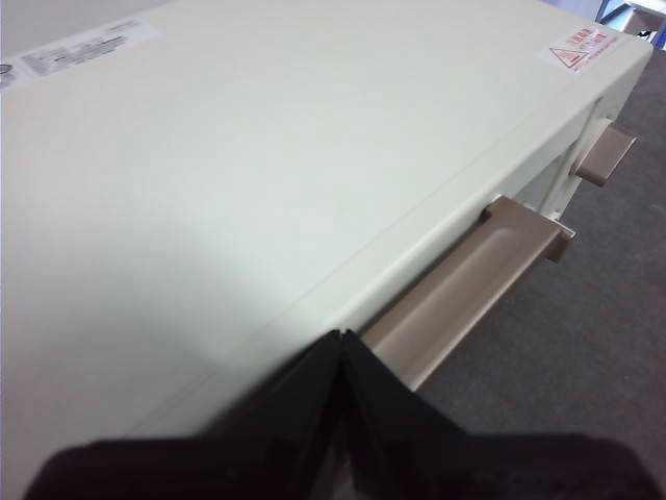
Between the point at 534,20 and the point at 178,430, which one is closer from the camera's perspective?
the point at 178,430

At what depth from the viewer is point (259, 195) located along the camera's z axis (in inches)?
6.52

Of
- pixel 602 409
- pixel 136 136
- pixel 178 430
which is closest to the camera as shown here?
pixel 178 430

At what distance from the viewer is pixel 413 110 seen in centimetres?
20.3

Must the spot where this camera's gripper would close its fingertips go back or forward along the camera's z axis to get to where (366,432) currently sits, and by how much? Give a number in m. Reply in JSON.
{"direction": "back", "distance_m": 0.037}

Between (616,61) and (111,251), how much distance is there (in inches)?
9.68

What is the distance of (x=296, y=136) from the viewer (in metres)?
0.19

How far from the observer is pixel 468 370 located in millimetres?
353

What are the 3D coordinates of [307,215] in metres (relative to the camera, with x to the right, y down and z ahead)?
(-0.011, -0.012, 0.160)

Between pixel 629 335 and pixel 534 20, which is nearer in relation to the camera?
pixel 534 20

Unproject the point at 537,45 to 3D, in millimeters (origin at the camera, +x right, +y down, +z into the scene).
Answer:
(101, -106, 245)

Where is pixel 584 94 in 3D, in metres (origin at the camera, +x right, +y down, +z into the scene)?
(0.111, -0.071, 0.216)

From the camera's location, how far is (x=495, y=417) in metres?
0.33

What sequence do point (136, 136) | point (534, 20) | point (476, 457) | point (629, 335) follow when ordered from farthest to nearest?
point (629, 335) → point (534, 20) → point (136, 136) → point (476, 457)

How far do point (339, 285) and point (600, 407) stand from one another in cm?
28.6

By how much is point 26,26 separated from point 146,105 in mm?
104

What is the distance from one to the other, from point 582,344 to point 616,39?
22.3cm

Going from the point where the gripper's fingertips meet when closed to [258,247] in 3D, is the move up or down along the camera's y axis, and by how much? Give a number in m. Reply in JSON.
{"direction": "up", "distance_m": 0.031}

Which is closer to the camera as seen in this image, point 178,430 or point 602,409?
point 178,430

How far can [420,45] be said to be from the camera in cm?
24.0

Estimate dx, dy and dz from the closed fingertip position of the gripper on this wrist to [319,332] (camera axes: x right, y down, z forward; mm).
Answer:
(-7, -7, 8)

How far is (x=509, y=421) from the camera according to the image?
328 millimetres

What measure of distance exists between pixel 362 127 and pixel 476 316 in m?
0.09

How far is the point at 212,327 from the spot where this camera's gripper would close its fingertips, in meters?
0.04

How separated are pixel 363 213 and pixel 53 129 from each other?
0.13 metres

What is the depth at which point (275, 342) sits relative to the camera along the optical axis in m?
0.13

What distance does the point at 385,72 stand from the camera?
8.73 inches
